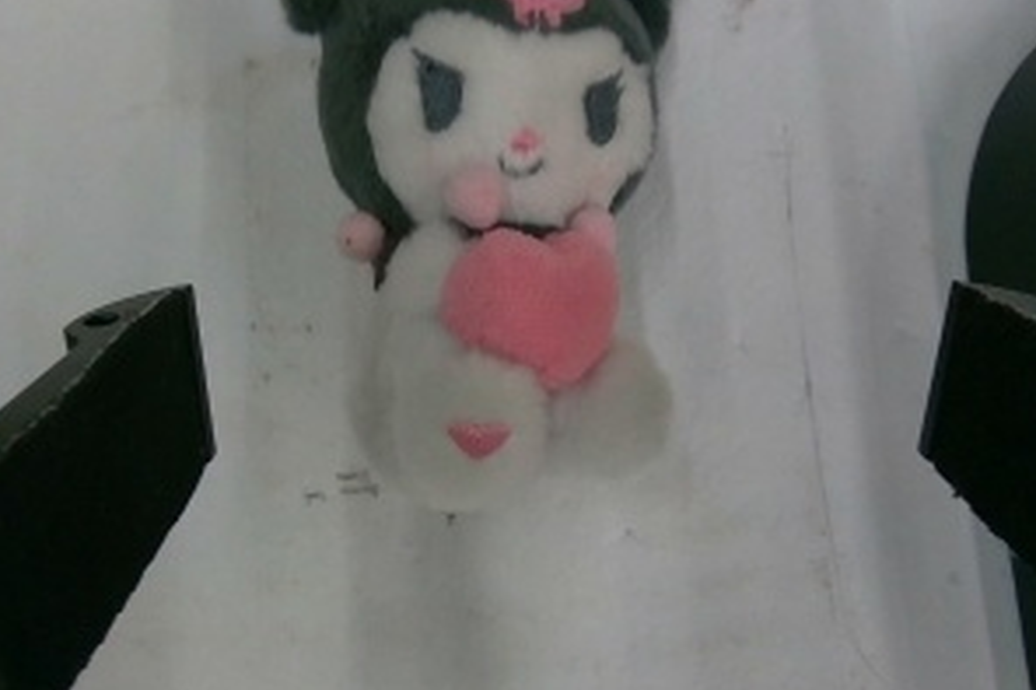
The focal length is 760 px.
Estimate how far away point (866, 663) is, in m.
0.158
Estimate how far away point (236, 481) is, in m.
0.163
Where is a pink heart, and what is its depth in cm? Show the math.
Position in the image: (530, 288)
Edges: (463, 255), (612, 333)
Size in the image = √((612 - 463)² + (333 - 255)²) = 168 px
Physical size ≈ 2.6 cm
Depth = focal length · physical size / size in the image = 760 · 2.6 / 168 = 11.8 cm
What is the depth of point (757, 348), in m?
0.168
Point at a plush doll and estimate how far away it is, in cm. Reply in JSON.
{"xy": [481, 5], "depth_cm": 12.2}
